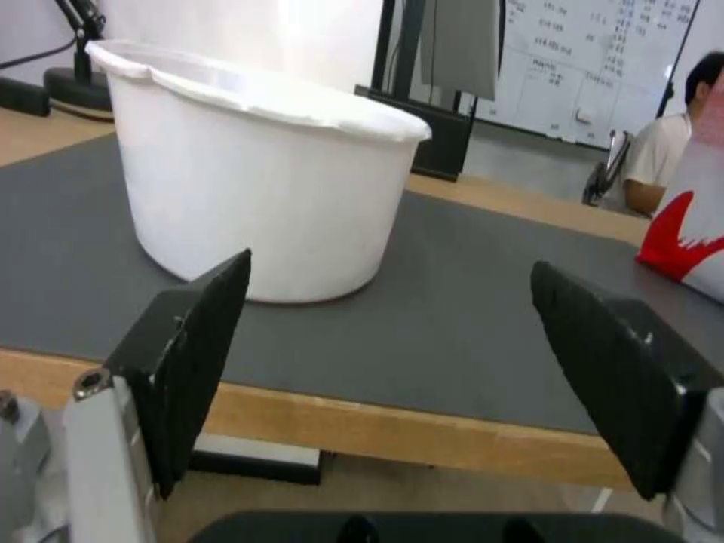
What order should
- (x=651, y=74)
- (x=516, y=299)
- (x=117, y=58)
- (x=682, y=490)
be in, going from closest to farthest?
(x=682, y=490), (x=117, y=58), (x=516, y=299), (x=651, y=74)

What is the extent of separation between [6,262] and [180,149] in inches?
4.86

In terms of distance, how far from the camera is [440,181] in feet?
2.241

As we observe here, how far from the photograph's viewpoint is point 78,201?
0.293 metres

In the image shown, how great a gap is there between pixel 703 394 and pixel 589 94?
332.8 centimetres

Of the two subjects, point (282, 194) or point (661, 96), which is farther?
point (661, 96)

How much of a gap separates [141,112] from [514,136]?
3259 millimetres

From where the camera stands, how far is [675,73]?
2.729 meters

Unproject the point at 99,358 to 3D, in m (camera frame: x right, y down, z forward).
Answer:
(-0.128, 0.032, 0.178)

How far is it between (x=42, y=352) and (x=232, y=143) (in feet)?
0.395

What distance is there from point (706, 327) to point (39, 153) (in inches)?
27.31

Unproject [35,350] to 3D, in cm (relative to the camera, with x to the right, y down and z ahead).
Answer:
(-15.8, 2.8, 17.5)

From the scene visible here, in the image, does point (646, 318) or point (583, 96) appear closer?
point (646, 318)

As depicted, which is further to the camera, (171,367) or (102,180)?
(102,180)

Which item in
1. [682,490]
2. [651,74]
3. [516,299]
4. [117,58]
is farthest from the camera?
[651,74]

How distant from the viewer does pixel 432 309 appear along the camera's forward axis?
0.950 feet

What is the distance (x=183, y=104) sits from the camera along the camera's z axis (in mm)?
185

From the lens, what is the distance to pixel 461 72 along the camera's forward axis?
71.64 inches

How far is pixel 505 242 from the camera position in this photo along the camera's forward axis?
0.462 m

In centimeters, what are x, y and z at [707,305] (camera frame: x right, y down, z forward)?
(41.9, 3.0, 43.9)

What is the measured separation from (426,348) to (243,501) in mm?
989

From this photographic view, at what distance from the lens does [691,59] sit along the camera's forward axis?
2710 mm

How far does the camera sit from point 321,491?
43.93 inches
